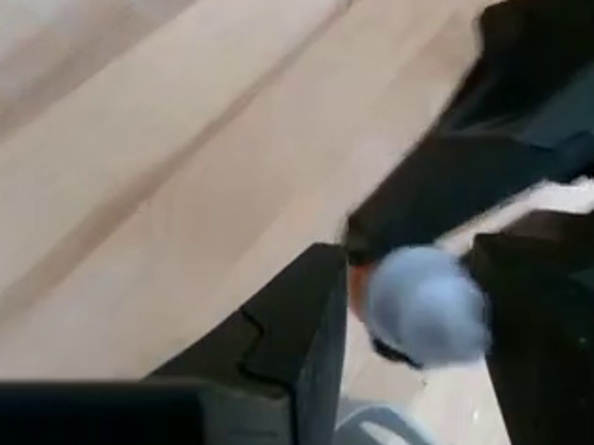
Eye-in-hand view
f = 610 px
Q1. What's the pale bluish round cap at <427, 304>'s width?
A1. 1.9 cm

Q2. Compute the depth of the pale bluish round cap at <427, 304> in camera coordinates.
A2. 9.1 cm

